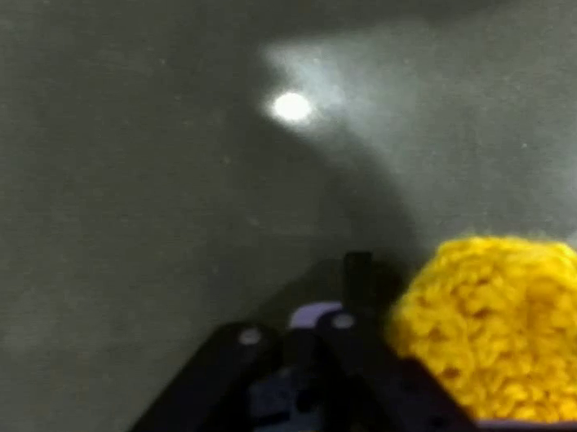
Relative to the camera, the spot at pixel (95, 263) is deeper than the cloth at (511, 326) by 3.0cm.
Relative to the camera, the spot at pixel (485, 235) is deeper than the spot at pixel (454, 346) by 3.0cm.
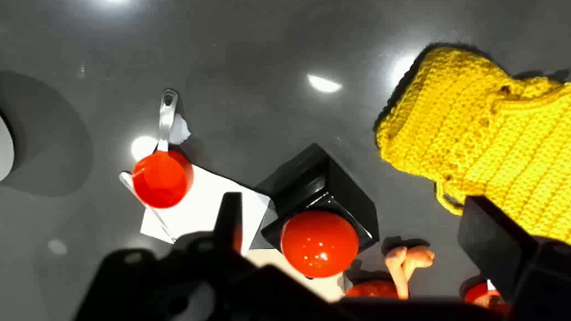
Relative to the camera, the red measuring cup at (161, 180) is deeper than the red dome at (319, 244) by 9.1cm.
